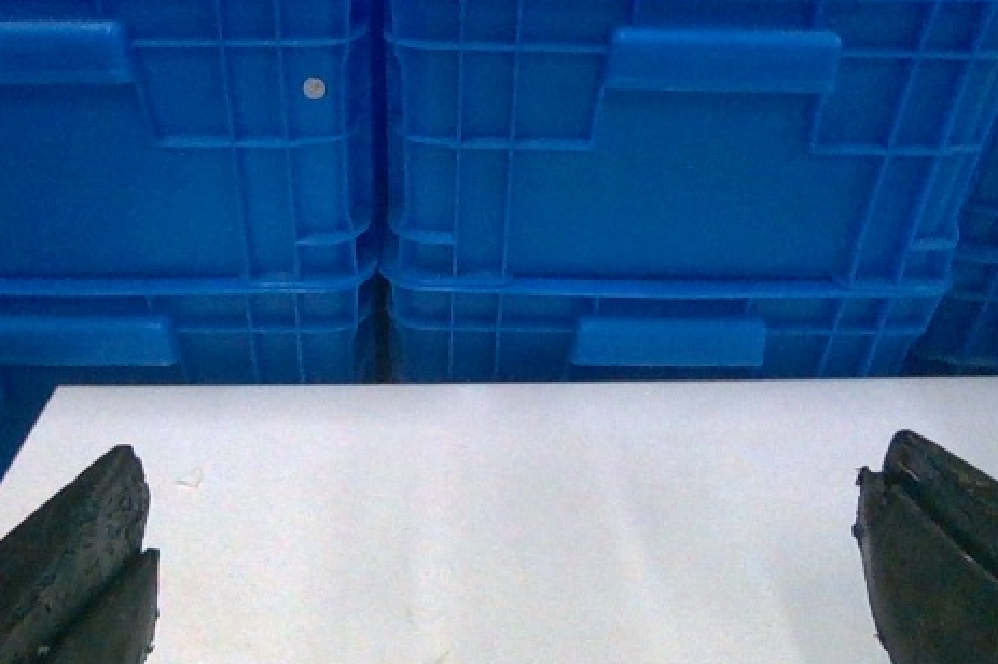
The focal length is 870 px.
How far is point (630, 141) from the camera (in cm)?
42.6
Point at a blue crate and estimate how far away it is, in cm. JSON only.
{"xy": [645, 121], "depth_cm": 42.0}
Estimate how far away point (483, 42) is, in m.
0.400
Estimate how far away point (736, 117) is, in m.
0.419
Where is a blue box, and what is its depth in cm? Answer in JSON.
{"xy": [453, 328], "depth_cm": 48.1}
